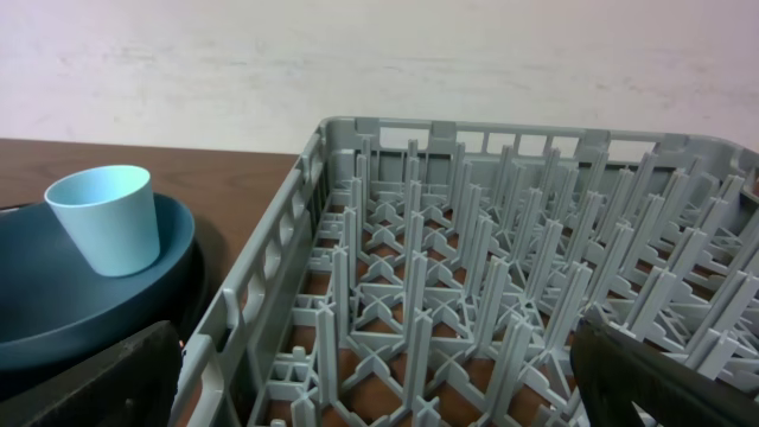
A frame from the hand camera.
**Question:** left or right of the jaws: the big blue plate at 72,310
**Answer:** left

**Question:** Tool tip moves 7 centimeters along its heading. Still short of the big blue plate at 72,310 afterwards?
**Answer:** yes

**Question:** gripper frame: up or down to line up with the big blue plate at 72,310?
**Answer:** down

